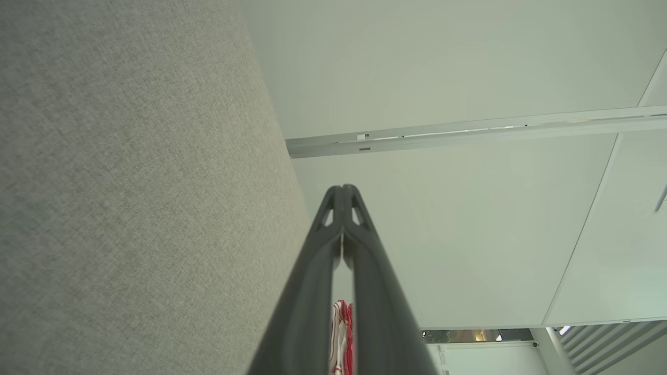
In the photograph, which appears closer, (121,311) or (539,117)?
(121,311)

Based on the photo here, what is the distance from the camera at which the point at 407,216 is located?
912 mm

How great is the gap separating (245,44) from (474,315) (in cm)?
142.9

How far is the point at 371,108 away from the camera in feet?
2.32

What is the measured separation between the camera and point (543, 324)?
3.843ft

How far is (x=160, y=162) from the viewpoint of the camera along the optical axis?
0.17 m

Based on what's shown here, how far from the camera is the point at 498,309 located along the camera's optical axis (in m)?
1.14

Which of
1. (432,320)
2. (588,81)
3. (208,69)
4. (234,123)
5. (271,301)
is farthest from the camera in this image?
(432,320)

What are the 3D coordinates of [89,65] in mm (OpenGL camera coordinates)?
(-130, 61, -129)

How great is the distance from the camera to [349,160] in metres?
0.81

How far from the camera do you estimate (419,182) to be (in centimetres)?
82.5

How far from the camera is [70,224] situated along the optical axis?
11.8 cm

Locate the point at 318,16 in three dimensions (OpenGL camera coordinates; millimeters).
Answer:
(-35, 380, -586)

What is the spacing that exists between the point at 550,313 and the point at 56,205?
1570 mm

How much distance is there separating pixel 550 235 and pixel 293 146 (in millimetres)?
922

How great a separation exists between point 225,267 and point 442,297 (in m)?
1.17

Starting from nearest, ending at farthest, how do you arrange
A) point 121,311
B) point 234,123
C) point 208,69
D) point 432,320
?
point 121,311 < point 208,69 < point 234,123 < point 432,320

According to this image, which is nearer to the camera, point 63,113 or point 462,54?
point 63,113

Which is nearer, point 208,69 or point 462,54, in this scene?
point 208,69

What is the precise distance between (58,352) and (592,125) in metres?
0.98

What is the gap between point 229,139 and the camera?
251mm

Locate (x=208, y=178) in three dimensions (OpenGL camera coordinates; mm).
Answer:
(-107, 1, -216)

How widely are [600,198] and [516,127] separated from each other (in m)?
0.38
